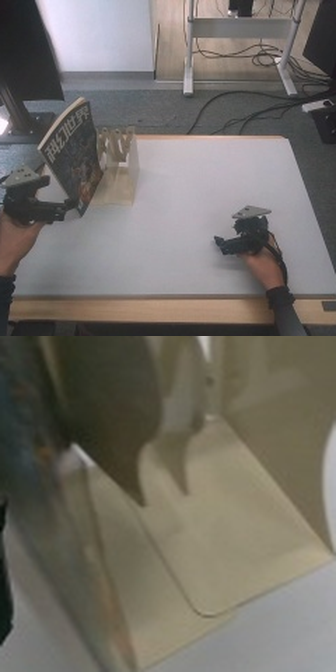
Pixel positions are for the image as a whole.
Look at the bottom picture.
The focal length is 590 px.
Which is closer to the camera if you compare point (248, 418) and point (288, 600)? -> Point (288, 600).
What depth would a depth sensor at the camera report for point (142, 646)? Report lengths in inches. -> 11.6in.
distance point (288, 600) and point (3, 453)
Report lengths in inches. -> 8.0in.
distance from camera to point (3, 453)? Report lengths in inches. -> 5.4in.
